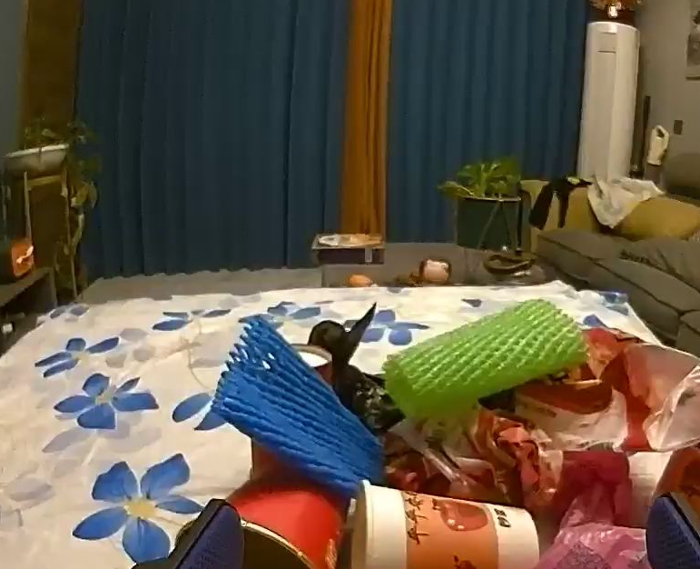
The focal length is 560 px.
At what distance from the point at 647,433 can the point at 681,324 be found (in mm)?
1570

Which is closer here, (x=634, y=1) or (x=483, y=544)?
(x=483, y=544)

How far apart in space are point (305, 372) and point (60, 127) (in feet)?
7.77

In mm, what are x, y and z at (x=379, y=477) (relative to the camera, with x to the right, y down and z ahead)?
(15, 108, 298)

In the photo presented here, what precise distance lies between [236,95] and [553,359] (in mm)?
3230

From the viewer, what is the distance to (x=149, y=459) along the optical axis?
379mm

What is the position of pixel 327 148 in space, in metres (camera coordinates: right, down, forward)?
(-0.154, -0.830, 3.325)

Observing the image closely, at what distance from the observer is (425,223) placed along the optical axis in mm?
3486

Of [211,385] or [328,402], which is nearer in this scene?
[328,402]

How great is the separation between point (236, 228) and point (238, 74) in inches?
37.50

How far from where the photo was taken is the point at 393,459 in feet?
0.99

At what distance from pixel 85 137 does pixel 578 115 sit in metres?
2.95

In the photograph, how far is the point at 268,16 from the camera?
3090 mm

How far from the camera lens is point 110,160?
3.19 m

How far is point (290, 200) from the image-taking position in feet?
11.09

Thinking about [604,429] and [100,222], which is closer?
[604,429]

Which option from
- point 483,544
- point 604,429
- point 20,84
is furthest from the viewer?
point 20,84

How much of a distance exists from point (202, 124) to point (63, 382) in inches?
117.04

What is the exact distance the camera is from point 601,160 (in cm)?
318.2

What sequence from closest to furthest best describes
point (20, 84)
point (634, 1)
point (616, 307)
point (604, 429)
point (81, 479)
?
1. point (604, 429)
2. point (81, 479)
3. point (616, 307)
4. point (20, 84)
5. point (634, 1)

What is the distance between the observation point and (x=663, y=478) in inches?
11.56

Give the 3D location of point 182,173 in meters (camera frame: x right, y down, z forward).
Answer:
(-1.046, -0.697, 3.271)

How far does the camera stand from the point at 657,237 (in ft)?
7.46
